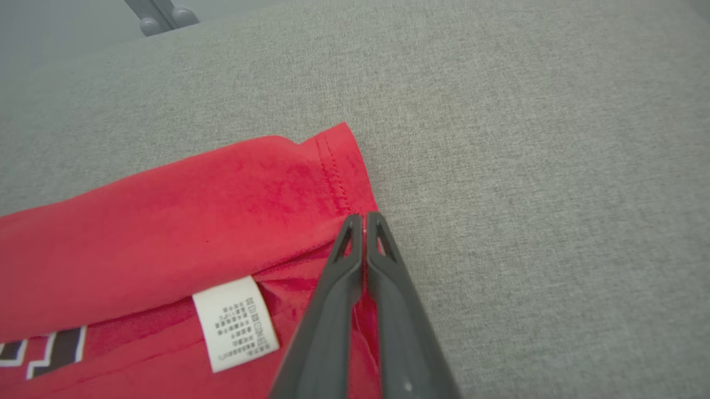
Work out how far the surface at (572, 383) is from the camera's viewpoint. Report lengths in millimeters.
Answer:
99 mm
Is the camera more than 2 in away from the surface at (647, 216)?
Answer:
Yes
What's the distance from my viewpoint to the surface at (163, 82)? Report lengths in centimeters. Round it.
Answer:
19 cm
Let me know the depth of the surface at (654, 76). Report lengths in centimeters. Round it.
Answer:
16 cm
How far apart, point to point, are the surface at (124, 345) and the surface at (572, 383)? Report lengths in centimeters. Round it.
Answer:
18 cm
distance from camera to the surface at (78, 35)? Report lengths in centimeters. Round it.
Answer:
49 cm
